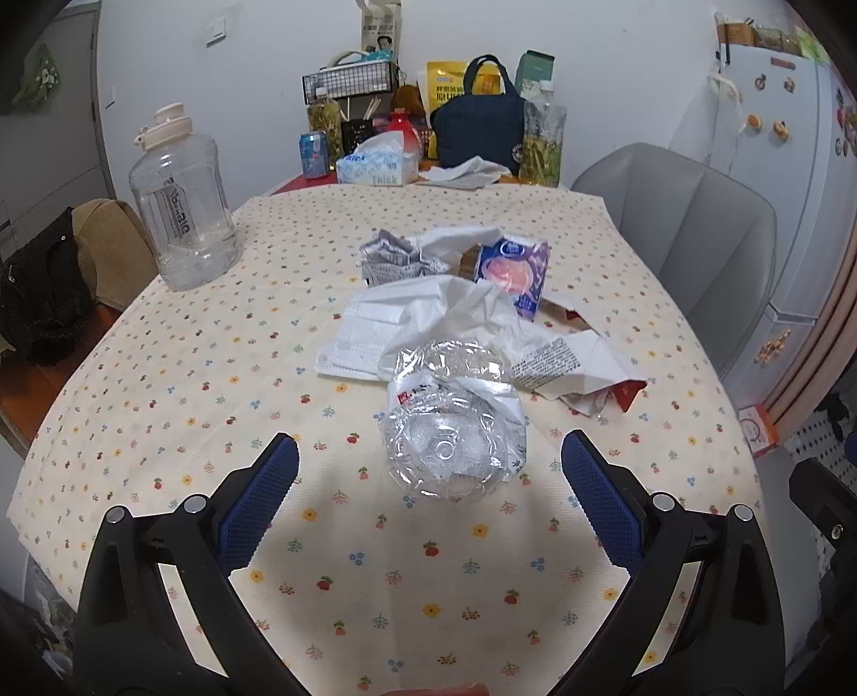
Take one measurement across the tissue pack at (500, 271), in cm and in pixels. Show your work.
Actual span: about 5.6 cm
Edges: (476, 265), (543, 282)
Span in pixels = sqrt((543 - 476)^2 + (282 - 265)^2) = 69 px
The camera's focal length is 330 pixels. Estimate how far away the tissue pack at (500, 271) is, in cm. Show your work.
Distance from the camera = focal length * actual span / span in pixels = 330 * 5.6 / 69 = 26.8 cm
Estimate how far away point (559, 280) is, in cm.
31.5
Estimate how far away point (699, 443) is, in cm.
16.6
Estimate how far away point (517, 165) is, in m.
0.631
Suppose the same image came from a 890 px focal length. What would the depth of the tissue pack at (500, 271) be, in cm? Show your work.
Distance from the camera = focal length * actual span / span in pixels = 890 * 5.6 / 69 = 72.2 cm
